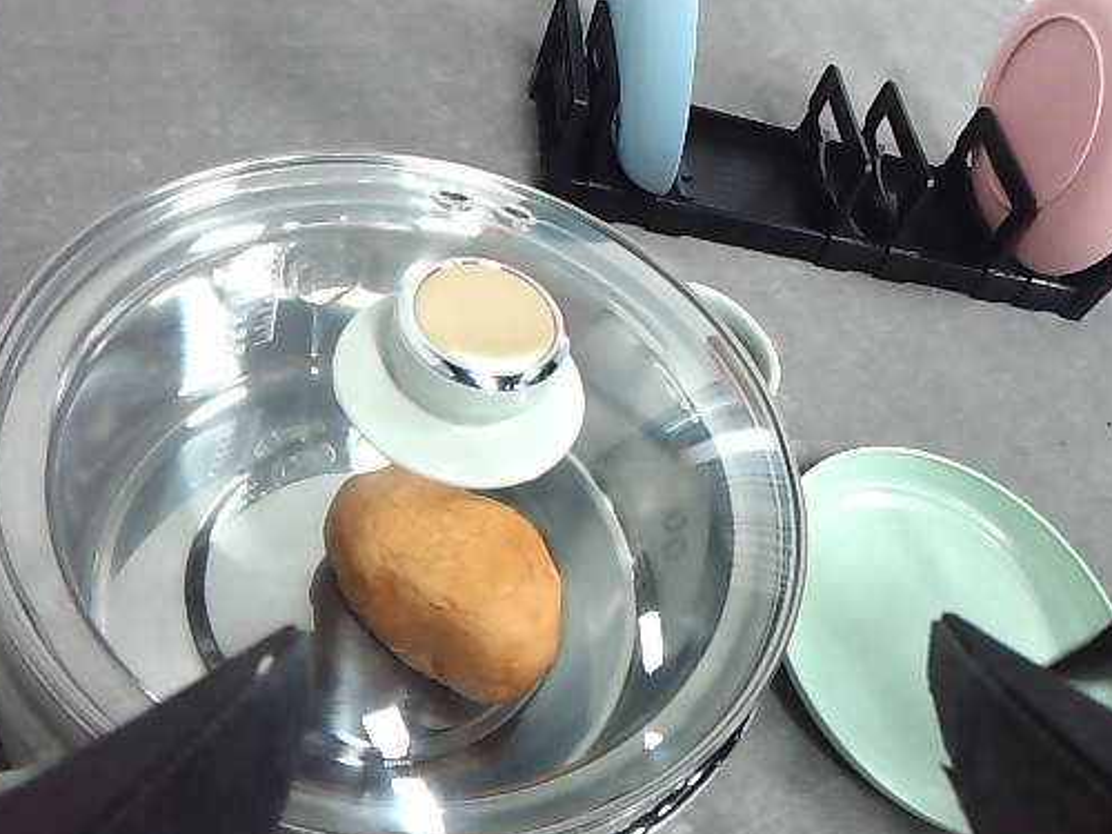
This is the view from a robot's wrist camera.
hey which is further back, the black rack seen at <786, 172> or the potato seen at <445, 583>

The black rack is the more distant one.

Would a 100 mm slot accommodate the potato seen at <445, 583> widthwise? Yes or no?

yes

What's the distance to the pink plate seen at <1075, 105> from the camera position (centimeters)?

Roughly 62.5 cm.

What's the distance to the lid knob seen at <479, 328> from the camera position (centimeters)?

Roughly 26.7 cm.

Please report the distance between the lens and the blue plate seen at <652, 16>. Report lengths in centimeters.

The camera is 50.9 cm from the blue plate seen at <652, 16>.

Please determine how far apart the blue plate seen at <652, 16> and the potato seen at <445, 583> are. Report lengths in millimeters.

Around 319 mm, point to point.

